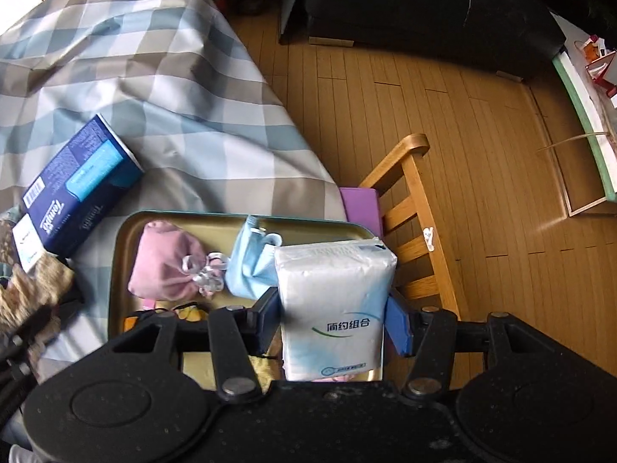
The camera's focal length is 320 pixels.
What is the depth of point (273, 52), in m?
0.929
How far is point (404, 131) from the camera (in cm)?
91.8
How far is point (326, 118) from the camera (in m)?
0.882
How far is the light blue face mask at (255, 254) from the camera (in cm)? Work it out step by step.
Physical size ≈ 6.9 cm
Opposite edges: (246, 298), (262, 228)
Size in pixels = √((262 − 246)² + (298 − 228)²) = 72 px
Depth = focal length × physical size ÷ size in pixels = 320 × 6.9 ÷ 72 = 30.7 cm
